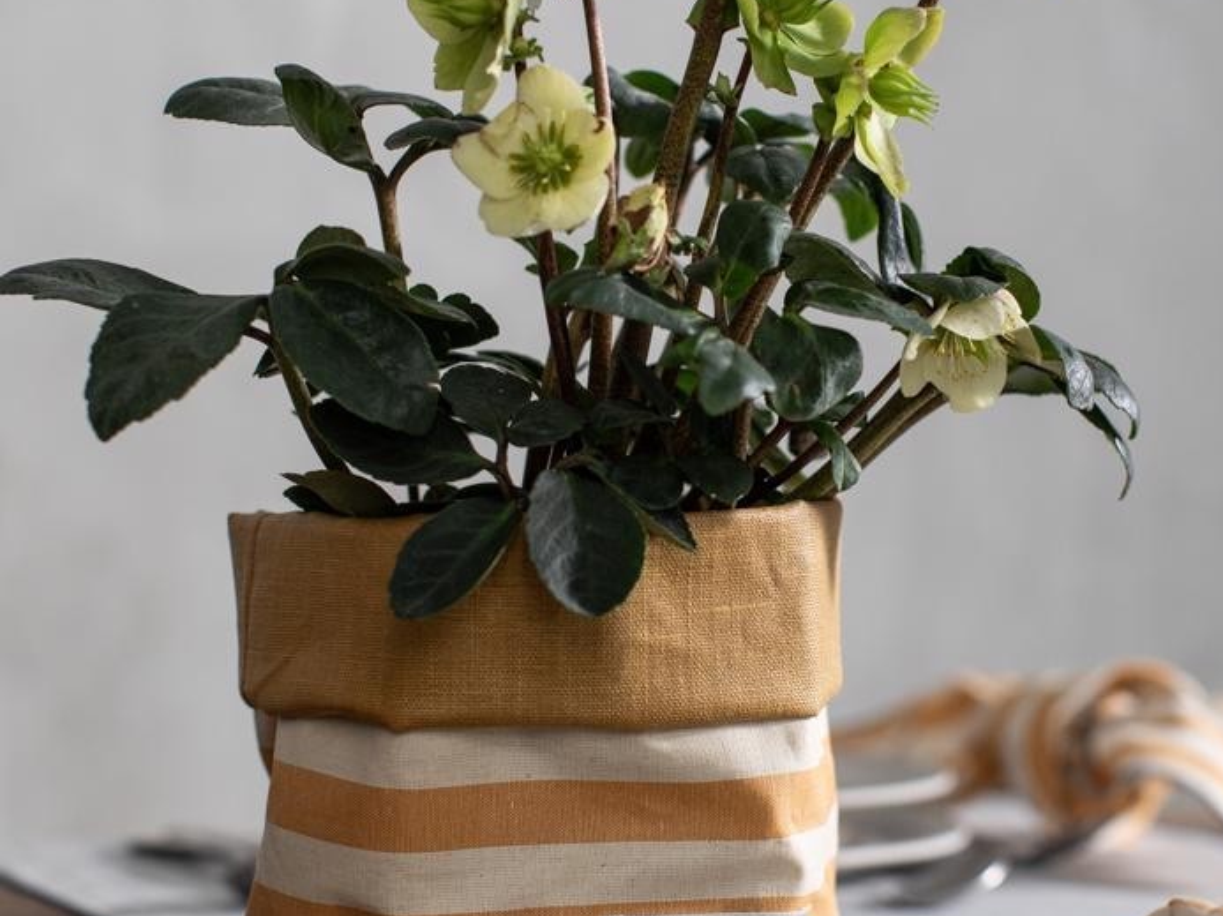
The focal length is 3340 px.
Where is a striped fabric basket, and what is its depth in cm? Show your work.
Location: (542, 818)
Edge pixels: (267, 821), (835, 812)
Size in the image = √((835 - 267)² + (821 - 812)²) = 568 px
Real size ≈ 13.7 cm
Depth = focal length × real size / size in the image = 3340 × 13.7 / 568 = 80.6 cm
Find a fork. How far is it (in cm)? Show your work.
Location: (983, 863)
Edge pixels: (867, 902), (1110, 821)
Size in the image = √((1110 - 867)² + (902 - 821)²) = 256 px
Real size ≈ 8.8 cm
Depth = focal length × real size / size in the image = 3340 × 8.8 / 256 = 114.8 cm
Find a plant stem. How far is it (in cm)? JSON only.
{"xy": [840, 150], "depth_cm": 83.1}
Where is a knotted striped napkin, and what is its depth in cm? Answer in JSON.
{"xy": [1126, 747], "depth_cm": 123.9}
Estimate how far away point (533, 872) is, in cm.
80.6
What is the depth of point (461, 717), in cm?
80.2
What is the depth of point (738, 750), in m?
0.815
